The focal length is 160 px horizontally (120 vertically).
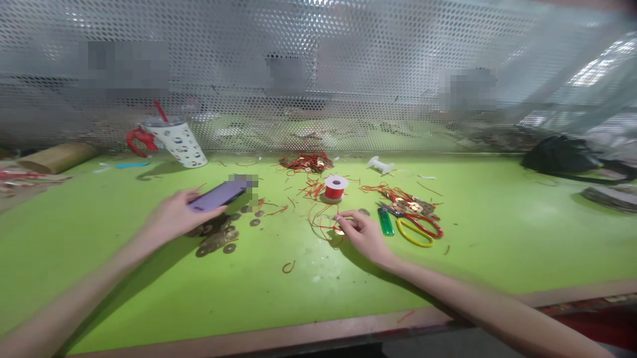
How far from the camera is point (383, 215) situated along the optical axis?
38.7 centimetres

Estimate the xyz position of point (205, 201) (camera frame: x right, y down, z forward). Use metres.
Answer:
(-0.249, 0.067, 0.337)

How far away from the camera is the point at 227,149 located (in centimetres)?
61.7

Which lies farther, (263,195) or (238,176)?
(263,195)

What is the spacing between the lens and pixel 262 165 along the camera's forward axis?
546 millimetres

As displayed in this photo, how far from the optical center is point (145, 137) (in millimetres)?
398

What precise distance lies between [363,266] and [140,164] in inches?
29.99

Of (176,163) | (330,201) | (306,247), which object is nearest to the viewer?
(306,247)

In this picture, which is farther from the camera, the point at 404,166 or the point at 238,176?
the point at 404,166

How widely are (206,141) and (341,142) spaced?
2.092ft

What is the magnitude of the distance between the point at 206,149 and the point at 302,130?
17.92 inches

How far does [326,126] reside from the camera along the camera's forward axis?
2.787ft

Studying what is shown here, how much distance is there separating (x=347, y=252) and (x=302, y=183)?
270 mm

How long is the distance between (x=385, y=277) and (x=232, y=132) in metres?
0.83

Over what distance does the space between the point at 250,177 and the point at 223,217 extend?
13.4cm

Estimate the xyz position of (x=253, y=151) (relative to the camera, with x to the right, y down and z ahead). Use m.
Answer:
(-0.267, -0.145, 0.621)

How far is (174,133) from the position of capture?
1.345 feet

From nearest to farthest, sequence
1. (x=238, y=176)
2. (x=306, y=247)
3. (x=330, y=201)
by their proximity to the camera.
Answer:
(x=306, y=247)
(x=238, y=176)
(x=330, y=201)

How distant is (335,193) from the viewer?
1.418ft

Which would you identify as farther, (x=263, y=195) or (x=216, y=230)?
(x=263, y=195)

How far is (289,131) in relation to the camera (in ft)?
2.71

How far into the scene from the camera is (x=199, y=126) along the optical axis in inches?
28.98

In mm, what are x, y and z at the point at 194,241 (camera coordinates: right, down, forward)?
(-251, 165, 310)
